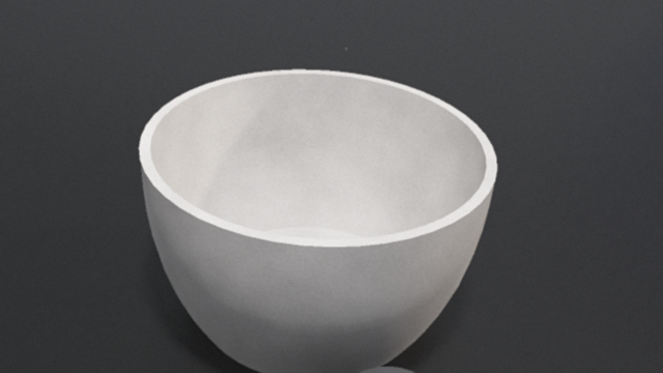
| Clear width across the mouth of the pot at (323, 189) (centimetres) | 12 |
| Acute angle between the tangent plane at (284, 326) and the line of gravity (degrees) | 12 |
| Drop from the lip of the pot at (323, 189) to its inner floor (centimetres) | 7 |
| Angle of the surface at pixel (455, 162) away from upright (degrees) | 4 |
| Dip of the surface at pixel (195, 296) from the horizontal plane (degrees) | 78 |
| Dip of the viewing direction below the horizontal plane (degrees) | 32 |
